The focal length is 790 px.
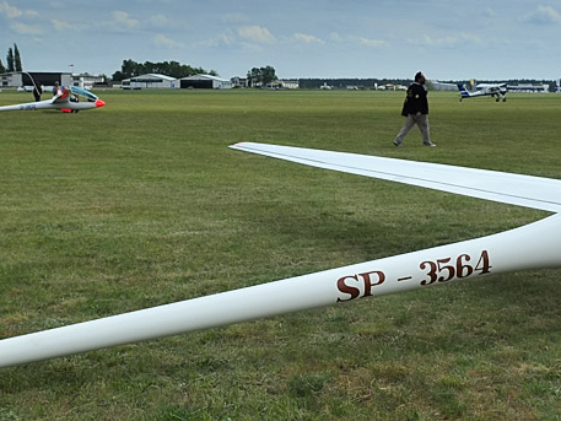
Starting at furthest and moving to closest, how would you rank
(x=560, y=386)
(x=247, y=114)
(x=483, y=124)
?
(x=247, y=114)
(x=483, y=124)
(x=560, y=386)

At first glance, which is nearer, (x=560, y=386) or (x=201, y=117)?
(x=560, y=386)

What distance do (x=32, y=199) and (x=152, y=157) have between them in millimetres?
6982

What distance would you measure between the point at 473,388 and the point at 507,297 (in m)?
2.48

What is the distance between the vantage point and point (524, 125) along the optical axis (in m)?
35.1

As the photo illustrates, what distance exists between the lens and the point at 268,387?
18.8ft

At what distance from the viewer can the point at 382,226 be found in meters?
11.6

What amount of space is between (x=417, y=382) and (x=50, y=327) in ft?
11.2

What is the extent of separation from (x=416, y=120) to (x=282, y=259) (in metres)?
15.6

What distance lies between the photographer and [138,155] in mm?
21851

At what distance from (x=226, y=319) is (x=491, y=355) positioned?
238cm

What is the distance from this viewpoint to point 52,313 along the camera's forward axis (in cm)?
769

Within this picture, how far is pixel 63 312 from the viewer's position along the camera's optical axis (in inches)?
304

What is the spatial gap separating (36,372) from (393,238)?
5899 mm

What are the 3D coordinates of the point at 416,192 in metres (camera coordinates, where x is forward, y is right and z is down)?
(14.72, 2.56, -0.35)

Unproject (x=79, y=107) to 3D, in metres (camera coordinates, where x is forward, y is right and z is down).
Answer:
(49.93, -12.25, -6.39)

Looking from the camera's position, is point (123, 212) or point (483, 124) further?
point (483, 124)

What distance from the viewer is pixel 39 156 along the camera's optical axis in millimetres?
21592

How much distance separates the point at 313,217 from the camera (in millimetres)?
12243

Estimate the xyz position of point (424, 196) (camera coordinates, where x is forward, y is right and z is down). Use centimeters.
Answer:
(1418, 260, -25)

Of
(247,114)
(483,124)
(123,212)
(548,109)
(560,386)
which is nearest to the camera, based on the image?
(560,386)

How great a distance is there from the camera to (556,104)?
2589 inches
